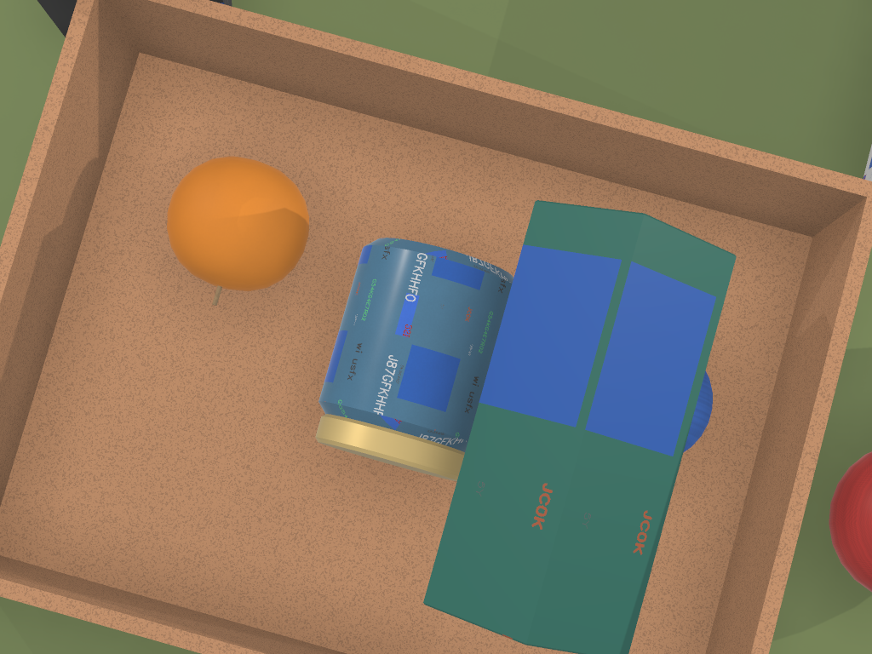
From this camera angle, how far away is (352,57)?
825 mm

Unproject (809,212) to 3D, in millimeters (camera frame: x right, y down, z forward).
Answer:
(192, -59, 878)

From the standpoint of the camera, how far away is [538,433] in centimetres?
79.2

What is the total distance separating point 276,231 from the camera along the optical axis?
865 millimetres

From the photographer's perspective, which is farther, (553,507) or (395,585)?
(395,585)

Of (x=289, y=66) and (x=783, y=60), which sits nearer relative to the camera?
(x=289, y=66)

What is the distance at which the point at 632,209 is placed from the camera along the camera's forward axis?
0.933 metres

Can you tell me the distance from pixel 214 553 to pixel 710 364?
286mm

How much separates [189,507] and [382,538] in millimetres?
105

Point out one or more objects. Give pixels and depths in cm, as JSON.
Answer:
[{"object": "box", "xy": [580, 429], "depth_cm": 77.4}]

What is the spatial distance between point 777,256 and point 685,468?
12.7 cm

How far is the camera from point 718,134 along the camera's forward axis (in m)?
0.941

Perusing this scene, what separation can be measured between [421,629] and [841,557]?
0.222 meters

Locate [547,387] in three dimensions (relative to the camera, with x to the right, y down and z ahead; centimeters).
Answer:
(5.2, 2.8, 79.5)

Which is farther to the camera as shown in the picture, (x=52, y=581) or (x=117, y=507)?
(x=117, y=507)

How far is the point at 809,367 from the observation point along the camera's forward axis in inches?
33.09

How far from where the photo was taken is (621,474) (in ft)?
2.603

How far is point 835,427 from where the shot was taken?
0.923 metres
